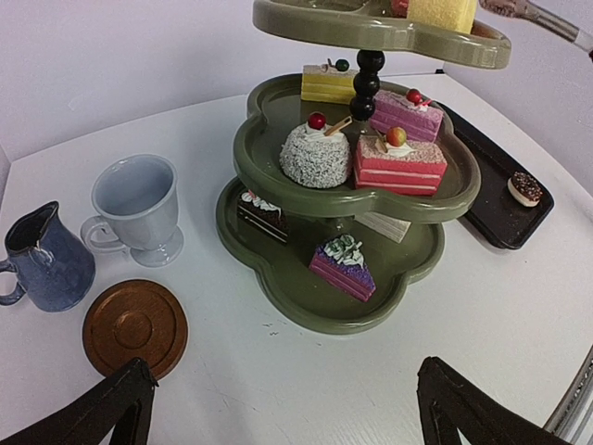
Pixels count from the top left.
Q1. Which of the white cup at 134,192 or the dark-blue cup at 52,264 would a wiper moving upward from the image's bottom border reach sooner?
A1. the dark-blue cup

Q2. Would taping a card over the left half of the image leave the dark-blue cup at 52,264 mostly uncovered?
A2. no

